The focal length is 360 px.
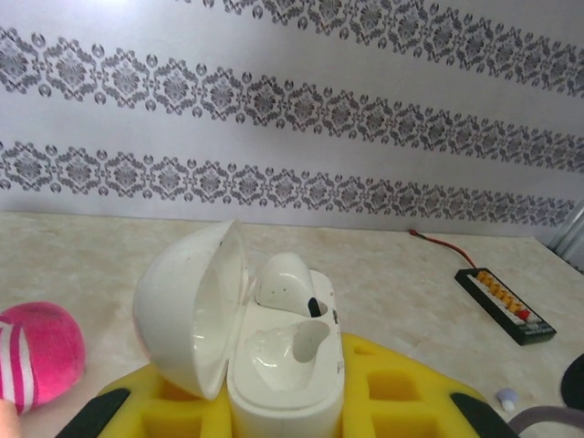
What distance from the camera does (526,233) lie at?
0.81 metres

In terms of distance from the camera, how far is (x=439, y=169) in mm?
647

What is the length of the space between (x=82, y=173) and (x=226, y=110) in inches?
8.63

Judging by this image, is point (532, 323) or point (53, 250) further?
point (532, 323)

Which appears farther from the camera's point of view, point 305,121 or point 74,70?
point 305,121

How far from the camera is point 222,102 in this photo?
0.49 m

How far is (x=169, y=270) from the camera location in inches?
2.53

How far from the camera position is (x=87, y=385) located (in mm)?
325

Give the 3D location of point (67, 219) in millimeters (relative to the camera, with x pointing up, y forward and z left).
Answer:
(4, 513, 315)

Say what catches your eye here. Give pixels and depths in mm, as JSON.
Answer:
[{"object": "black connector board", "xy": [505, 306], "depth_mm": 543}, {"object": "white charging case", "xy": [287, 365], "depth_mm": 65}]

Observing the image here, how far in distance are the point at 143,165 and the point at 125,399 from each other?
49.7 cm

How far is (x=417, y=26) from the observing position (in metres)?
0.50

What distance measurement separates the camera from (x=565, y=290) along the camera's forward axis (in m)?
0.66

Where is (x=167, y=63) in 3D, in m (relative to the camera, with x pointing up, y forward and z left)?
(0.199, 0.448, 0.149)

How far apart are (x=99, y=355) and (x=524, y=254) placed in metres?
0.79

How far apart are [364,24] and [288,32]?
0.10 meters

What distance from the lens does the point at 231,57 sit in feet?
1.51

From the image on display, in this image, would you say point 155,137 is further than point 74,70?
Yes
